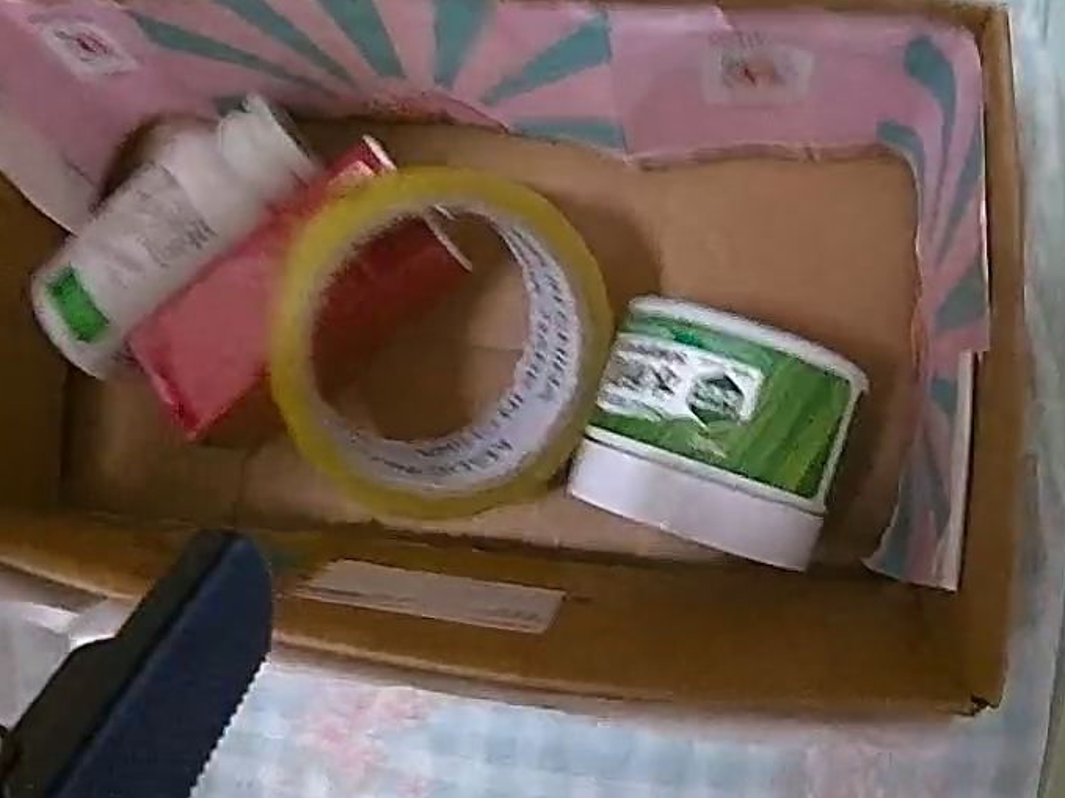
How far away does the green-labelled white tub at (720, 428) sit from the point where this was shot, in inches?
Around 9.0 inches.

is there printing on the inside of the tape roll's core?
Yes, there is printed text around the inside of the core.

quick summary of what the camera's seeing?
An open brown cardboard box holding a white bottle, a red carton, a roll of yellowish tape and a white tub with a green label, with a dark gripper jaw at the lower left.

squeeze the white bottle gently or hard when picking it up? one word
Gently

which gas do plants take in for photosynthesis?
Carbon dioxide

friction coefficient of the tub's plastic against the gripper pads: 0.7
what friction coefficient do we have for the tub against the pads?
The friction coefficient for the tub against the pads is 0.7.

